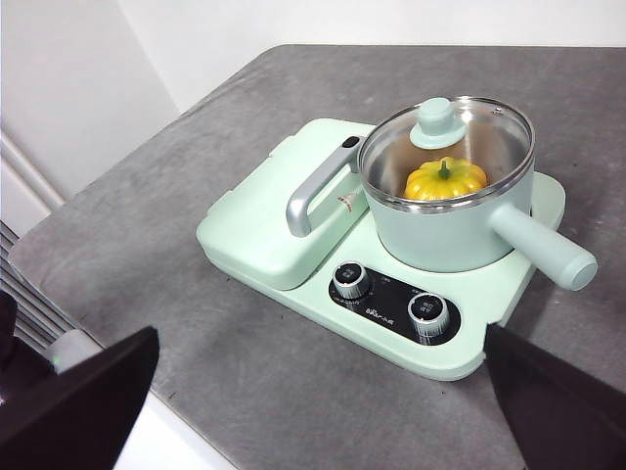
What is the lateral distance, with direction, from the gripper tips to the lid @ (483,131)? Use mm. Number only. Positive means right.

+156

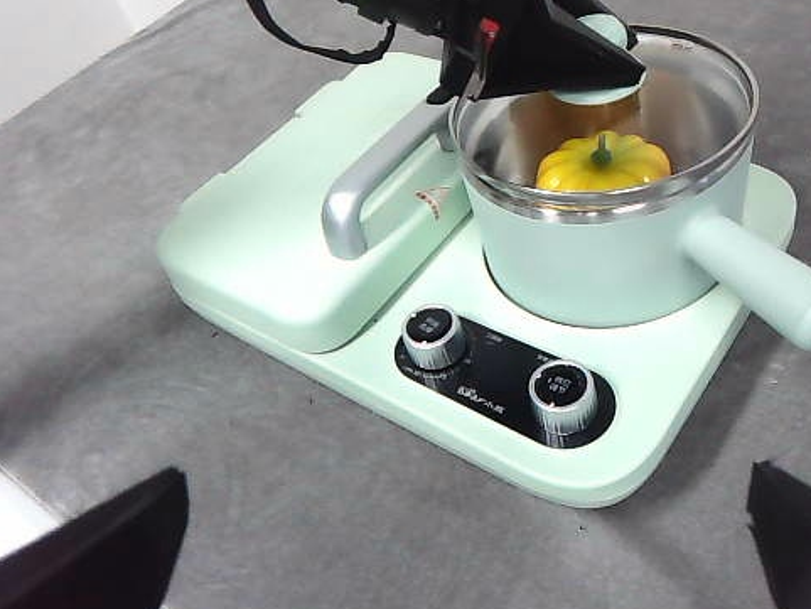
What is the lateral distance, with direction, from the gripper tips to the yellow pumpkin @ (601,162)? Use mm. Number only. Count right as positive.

+76

